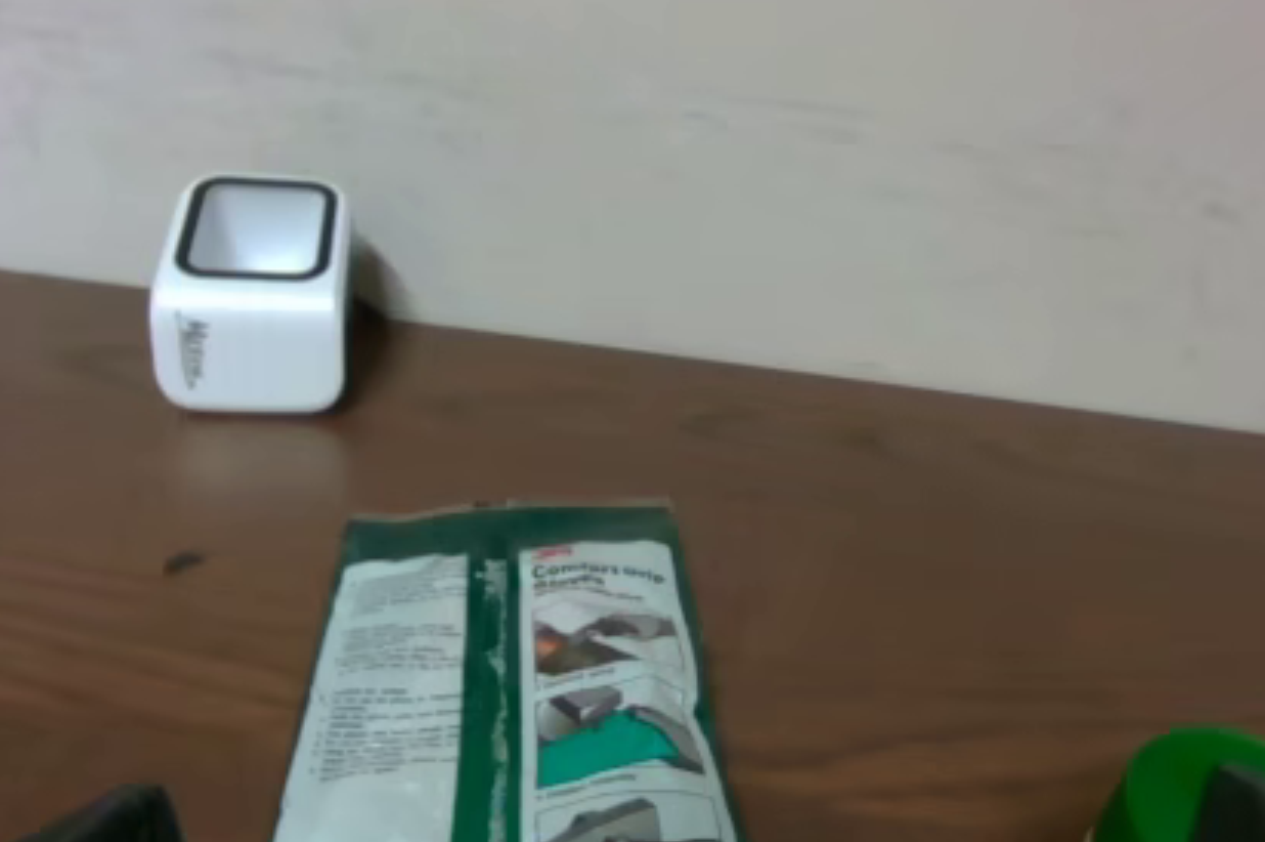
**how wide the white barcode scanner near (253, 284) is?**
3.5 inches

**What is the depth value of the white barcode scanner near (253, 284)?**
18.8 inches

